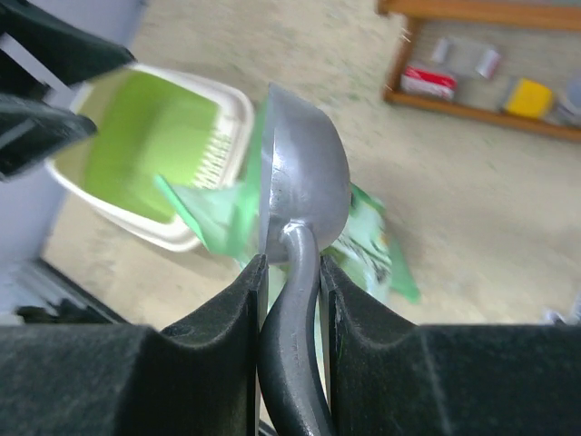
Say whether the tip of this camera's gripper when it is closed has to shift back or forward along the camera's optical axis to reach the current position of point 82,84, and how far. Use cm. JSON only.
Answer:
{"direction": "forward", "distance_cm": 14.8}

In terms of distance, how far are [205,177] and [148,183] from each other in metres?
0.24

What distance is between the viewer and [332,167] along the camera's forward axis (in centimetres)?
15.8

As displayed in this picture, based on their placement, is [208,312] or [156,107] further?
[156,107]

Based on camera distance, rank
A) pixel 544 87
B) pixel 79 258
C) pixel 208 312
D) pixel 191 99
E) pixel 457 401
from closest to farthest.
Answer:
pixel 457 401, pixel 208 312, pixel 544 87, pixel 191 99, pixel 79 258

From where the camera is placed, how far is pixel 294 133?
15.4 cm

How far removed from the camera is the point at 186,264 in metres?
0.65

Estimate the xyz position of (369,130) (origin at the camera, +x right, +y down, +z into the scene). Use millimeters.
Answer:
(113, -144, 555)

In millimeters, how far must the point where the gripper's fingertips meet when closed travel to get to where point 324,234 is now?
18

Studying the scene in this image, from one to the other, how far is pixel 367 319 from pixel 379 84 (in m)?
0.55

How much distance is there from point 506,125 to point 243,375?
0.52 meters

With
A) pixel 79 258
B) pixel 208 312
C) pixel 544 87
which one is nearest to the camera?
pixel 208 312

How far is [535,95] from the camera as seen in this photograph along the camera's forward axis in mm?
446

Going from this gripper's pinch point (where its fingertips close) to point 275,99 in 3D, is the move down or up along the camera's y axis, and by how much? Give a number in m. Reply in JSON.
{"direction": "up", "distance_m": 0.074}

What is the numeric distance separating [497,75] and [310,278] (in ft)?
1.67

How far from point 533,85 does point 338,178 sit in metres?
0.43

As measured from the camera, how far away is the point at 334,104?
1.926ft

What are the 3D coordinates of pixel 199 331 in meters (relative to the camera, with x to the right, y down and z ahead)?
(-0.020, 0.022, 0.072)

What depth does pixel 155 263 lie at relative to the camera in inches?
26.90

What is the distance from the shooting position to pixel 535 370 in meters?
0.03

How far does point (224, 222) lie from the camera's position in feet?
1.00

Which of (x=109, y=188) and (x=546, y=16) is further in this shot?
(x=109, y=188)

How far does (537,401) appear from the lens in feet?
0.10

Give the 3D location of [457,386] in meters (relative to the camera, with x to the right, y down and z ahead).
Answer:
(0.014, 0.015, 0.032)

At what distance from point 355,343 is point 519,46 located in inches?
22.82

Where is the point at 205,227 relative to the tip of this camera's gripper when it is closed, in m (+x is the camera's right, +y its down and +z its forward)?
(-0.071, -0.012, 0.134)
